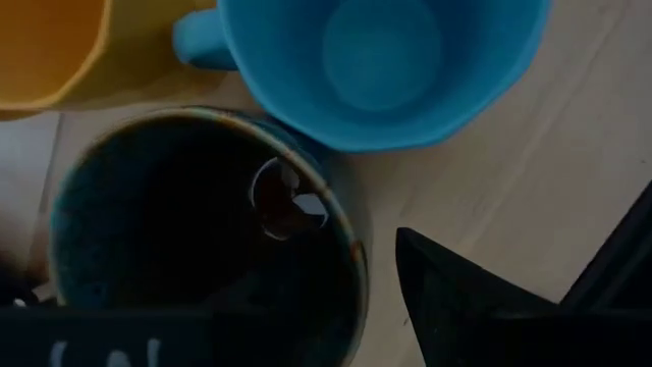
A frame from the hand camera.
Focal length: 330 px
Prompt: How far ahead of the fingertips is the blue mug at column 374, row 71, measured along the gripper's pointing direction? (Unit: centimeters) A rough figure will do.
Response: 10 cm

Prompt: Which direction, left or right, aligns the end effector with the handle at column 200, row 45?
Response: left

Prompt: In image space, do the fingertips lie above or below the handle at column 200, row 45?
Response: below

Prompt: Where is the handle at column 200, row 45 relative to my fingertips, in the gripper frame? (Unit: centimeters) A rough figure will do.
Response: left: 5 cm, up: 6 cm, forward: 3 cm

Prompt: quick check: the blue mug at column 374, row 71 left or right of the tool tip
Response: right

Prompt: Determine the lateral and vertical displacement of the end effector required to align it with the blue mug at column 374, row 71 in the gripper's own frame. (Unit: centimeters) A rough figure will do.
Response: right: 1 cm, up: 5 cm

